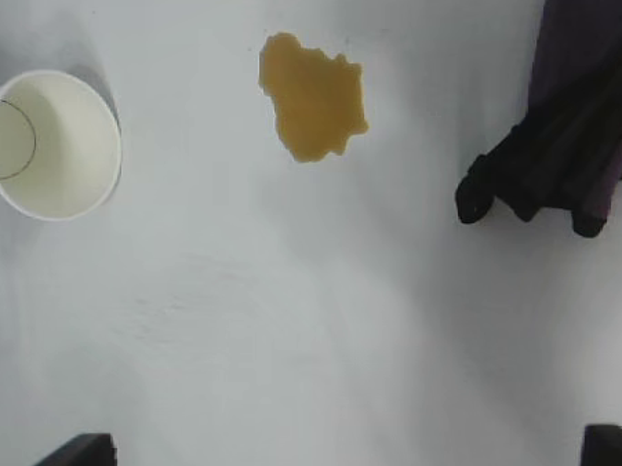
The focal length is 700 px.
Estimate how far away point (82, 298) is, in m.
0.484
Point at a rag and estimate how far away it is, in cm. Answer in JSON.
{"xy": [593, 109], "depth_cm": 24.0}
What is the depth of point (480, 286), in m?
0.306
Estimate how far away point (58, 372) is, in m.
0.513
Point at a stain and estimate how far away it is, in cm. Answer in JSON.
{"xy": [315, 98], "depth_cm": 34.5}
